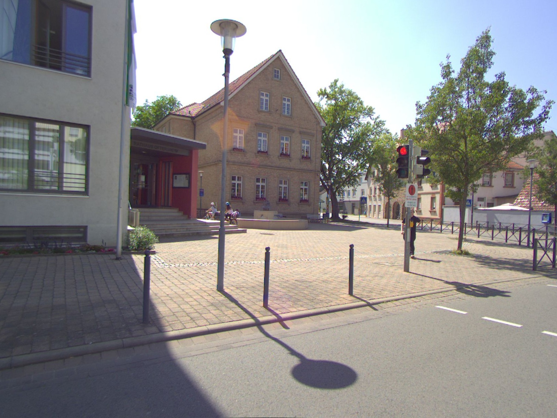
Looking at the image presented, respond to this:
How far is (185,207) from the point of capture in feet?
58.2

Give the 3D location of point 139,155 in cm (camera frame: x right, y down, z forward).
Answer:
(-737, -271, 1792)

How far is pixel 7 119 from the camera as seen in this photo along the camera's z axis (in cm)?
898

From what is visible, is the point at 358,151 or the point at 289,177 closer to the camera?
the point at 289,177

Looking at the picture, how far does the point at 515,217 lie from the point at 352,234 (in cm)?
2340

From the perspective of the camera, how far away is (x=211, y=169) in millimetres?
30948

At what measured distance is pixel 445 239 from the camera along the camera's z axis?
64.3 ft

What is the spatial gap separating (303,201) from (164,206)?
19.2 meters

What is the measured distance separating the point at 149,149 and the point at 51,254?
11.4 metres

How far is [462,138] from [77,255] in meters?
13.4

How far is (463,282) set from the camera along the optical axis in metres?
7.57

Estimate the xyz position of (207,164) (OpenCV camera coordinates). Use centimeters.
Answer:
(-664, -394, 3165)

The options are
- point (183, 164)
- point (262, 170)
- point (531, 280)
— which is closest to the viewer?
point (531, 280)

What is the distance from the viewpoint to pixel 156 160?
18.7 m

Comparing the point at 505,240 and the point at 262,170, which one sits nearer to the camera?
the point at 505,240

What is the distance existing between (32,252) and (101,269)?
7.29 ft

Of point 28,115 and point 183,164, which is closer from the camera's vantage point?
point 28,115

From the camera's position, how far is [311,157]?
115 ft

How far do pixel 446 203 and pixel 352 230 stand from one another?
2648cm

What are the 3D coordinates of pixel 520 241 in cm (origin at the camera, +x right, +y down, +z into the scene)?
(1413, 185, 2045)

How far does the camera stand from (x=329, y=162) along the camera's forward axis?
47551 mm

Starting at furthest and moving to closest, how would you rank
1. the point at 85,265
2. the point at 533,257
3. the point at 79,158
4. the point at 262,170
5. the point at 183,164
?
the point at 262,170
the point at 183,164
the point at 533,257
the point at 79,158
the point at 85,265

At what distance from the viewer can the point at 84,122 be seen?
958cm
